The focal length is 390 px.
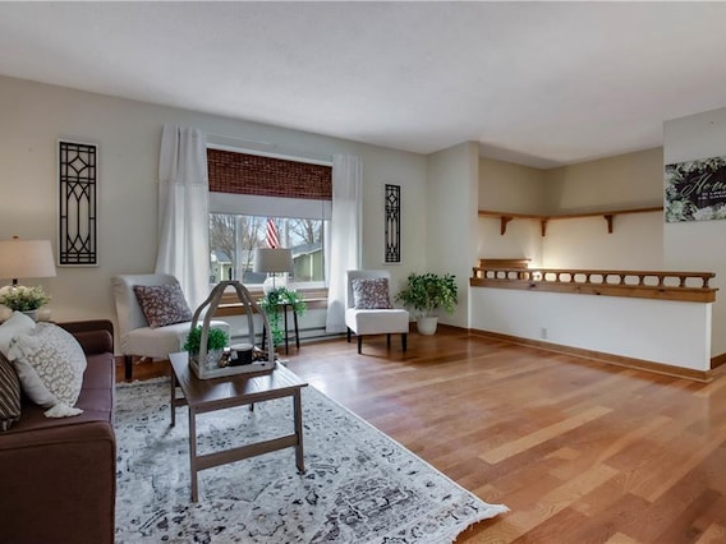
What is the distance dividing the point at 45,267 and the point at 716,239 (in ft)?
20.7

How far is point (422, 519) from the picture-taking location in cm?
165

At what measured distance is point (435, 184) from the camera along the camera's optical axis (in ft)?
19.5

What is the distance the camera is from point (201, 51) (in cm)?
296

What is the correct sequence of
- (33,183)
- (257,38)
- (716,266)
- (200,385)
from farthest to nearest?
(716,266), (33,183), (257,38), (200,385)

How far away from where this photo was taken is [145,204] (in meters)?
3.97

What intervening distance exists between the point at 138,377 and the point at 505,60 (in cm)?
410

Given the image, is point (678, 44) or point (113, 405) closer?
point (113, 405)

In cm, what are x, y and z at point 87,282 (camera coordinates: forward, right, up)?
(370, -261, -10)

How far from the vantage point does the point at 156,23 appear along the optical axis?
2610 mm

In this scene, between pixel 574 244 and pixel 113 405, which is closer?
pixel 113 405

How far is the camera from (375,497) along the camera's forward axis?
179 centimetres

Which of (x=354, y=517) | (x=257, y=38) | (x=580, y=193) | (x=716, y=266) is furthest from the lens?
(x=580, y=193)

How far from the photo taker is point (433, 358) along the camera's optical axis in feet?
13.9

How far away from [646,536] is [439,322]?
4.41 metres

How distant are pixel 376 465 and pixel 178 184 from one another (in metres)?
3.42

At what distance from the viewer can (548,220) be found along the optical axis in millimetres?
7022

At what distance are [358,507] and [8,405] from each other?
1.35 metres

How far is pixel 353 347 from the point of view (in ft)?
15.3

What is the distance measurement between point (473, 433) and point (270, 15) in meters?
2.94

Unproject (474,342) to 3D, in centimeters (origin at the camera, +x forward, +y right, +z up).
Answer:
(496, 140, -89)

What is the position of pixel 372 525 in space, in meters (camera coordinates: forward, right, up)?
(1.61, 0.04, -1.03)

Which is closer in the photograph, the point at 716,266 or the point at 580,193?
the point at 716,266
